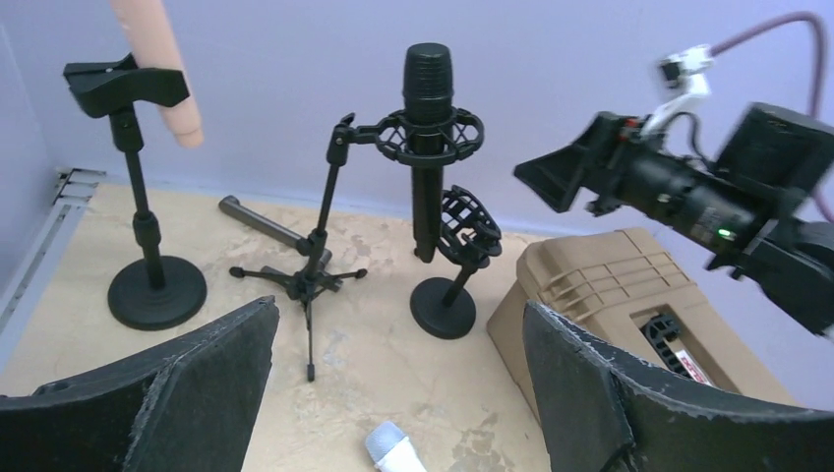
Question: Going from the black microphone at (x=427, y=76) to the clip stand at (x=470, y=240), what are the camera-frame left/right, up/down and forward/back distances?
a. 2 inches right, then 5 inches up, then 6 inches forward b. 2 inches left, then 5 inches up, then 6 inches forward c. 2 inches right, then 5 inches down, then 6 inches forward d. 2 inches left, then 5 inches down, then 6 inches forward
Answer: c.

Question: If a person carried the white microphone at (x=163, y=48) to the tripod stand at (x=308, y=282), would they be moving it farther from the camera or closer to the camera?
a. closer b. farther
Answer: b.

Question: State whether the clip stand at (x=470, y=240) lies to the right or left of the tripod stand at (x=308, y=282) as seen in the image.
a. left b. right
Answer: b.

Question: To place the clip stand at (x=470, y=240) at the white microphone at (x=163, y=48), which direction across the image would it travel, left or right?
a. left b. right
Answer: a.

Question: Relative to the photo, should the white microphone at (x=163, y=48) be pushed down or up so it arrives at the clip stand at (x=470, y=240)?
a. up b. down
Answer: b.

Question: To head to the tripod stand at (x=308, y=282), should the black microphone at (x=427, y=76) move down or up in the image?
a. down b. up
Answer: a.

